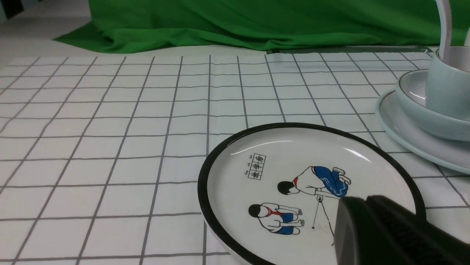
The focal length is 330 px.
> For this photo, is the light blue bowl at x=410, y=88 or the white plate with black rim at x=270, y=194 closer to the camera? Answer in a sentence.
The nearer one is the white plate with black rim.
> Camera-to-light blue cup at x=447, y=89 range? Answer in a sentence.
The light blue cup at x=447, y=89 sits about 34.7 centimeters away.
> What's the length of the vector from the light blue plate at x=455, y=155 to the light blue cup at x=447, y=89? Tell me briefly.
roughly 7.0 centimeters
